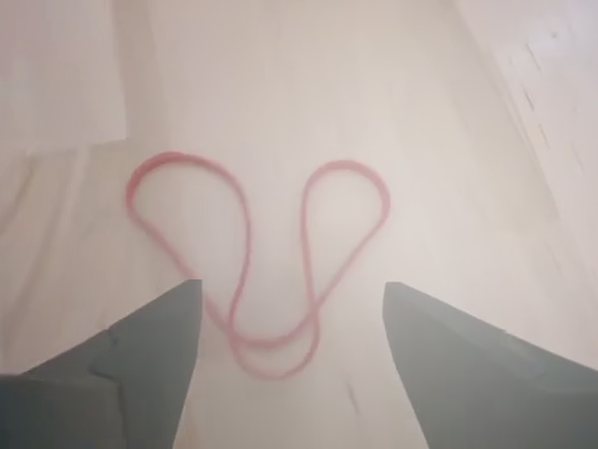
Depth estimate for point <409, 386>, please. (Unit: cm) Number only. 9.5
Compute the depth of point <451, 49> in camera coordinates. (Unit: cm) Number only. 16.5
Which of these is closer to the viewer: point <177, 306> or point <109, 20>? point <177, 306>
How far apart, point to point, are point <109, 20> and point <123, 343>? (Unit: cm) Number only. 13.8
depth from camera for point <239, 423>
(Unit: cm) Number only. 11.2
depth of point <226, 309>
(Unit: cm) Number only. 12.1
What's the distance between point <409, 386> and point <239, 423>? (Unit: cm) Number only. 4.9
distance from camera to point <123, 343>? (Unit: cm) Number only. 6.5
